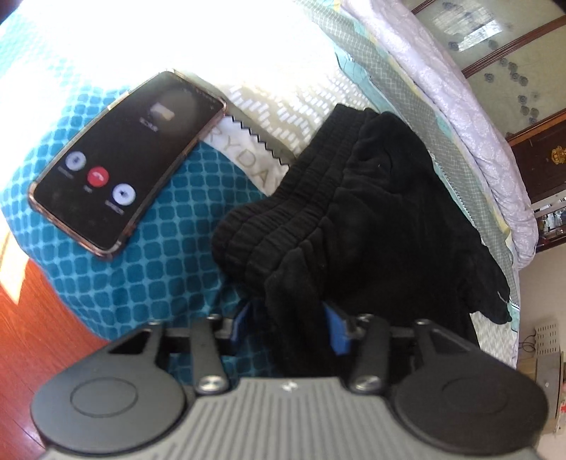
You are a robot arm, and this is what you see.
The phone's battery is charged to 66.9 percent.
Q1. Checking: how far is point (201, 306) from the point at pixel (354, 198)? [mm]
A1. 135mm

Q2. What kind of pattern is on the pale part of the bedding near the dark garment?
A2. It has a small floral pattern.

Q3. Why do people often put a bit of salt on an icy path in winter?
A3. Salt lowers the freezing point of water, which helps the ice melt.

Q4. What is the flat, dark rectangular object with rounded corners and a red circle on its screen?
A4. It is a smartphone.

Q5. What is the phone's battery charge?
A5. The phone's battery charge is 66.9 percent.

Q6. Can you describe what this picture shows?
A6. A dark piece of clothing and a phone lie on patterned bedding, with a black gripper at the bottom of the view and wooden furniture in the background.

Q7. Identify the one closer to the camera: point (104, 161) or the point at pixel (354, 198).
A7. Point (104, 161)

